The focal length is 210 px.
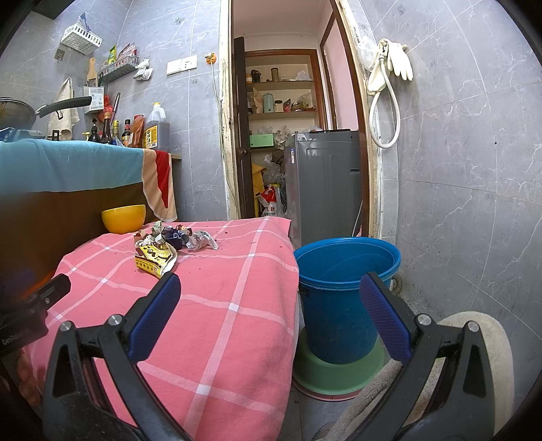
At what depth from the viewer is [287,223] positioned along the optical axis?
0.54 metres

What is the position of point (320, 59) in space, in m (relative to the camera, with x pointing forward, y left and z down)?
(1.806, -0.601, -1.767)

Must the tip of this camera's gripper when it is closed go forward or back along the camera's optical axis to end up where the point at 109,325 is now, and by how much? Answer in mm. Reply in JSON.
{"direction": "back", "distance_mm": 72}

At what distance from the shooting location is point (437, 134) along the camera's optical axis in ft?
1.78

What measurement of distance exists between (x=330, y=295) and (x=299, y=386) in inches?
15.16

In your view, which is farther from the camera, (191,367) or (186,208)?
(186,208)

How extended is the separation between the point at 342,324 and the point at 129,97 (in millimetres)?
1370

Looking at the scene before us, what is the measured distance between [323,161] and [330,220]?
15.45 inches

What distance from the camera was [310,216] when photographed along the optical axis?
134.2cm

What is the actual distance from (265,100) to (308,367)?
231.5cm

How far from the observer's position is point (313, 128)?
211.2 centimetres

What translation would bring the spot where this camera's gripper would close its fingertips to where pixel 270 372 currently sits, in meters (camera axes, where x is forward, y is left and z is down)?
(0.016, -0.002, 0.102)

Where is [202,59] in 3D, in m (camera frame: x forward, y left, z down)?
(0.806, 0.331, -0.799)

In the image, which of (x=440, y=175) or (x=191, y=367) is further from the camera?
(x=440, y=175)

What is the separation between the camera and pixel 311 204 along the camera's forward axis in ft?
4.35

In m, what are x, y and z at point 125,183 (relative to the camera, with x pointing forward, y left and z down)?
(0.533, 0.442, -0.102)

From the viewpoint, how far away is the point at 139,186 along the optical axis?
0.61 meters

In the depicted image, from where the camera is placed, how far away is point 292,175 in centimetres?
147.6

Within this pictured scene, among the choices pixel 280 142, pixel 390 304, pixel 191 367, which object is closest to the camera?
pixel 390 304

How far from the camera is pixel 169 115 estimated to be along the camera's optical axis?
34.21 inches

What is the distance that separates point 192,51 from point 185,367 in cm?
123.9

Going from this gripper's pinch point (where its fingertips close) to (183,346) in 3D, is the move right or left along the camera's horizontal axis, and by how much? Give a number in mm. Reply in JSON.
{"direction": "left", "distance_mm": 75}

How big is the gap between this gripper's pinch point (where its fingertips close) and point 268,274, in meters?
0.14

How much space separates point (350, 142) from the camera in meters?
1.26

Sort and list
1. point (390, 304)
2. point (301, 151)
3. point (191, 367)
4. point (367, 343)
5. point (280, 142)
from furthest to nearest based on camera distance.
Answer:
point (280, 142)
point (301, 151)
point (367, 343)
point (191, 367)
point (390, 304)

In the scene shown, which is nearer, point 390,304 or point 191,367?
point 390,304

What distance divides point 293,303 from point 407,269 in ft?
2.96
